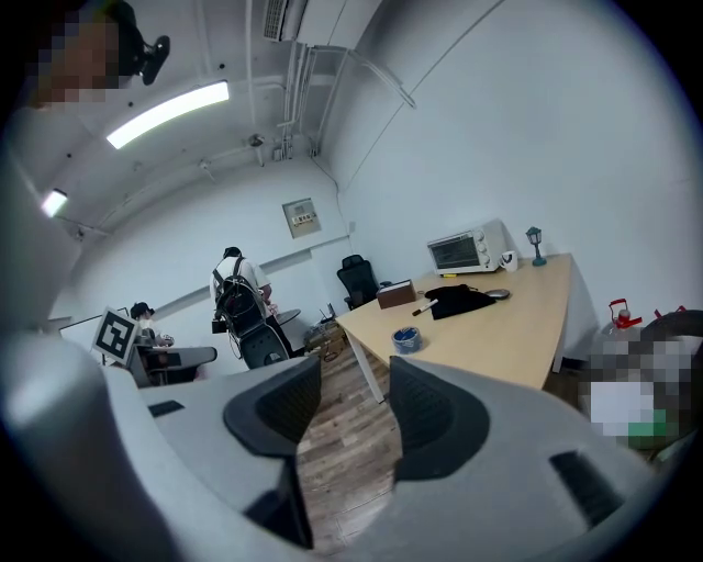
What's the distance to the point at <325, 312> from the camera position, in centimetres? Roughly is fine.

251 cm, roughly.

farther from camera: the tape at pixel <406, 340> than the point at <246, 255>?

no

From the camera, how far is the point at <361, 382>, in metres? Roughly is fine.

1.38 m.

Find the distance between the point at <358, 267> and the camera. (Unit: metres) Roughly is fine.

Looks like 2.46 m.

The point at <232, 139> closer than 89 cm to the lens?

no

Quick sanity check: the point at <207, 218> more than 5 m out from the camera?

no

